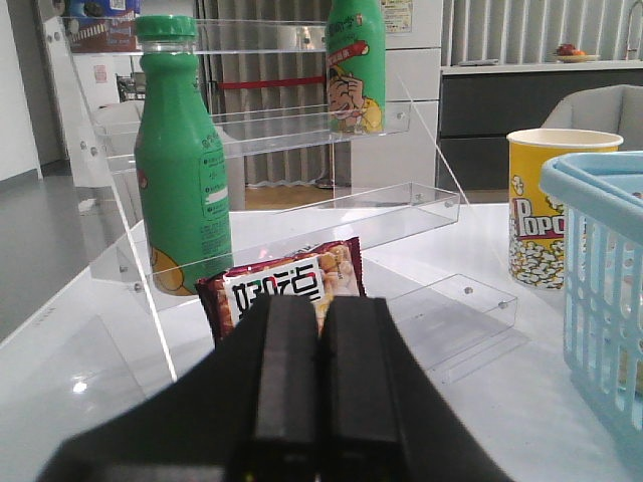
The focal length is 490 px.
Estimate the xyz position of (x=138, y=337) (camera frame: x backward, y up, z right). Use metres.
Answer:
(-0.522, -0.126, -0.194)

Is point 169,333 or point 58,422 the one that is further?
point 169,333

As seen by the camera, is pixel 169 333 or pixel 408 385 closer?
pixel 408 385

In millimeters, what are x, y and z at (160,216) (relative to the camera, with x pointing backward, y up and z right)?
(-368, 2, -121)

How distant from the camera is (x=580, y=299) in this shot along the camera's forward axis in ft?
1.283

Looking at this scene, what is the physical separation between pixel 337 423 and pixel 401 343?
0.092 ft

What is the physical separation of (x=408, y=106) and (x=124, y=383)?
41.3 cm

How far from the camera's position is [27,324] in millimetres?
555

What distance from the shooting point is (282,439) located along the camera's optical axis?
0.072 metres

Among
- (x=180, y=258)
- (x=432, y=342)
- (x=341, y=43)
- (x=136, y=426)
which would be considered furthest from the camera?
(x=341, y=43)

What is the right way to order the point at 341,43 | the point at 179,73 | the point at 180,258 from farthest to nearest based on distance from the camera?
the point at 341,43 > the point at 180,258 > the point at 179,73

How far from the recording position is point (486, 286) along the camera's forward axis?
0.607 metres

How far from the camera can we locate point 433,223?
528mm

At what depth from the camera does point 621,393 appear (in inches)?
13.87

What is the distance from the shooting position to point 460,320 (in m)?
0.531

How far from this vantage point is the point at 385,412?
76mm

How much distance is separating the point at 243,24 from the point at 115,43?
15.3 cm

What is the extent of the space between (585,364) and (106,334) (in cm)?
46.0

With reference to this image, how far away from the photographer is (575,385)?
0.421 metres

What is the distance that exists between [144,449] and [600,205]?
317 millimetres

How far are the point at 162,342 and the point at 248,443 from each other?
0.947 ft

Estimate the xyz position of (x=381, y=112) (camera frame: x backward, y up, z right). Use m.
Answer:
(-0.544, 0.117, 0.065)

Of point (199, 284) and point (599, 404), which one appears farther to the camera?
point (599, 404)
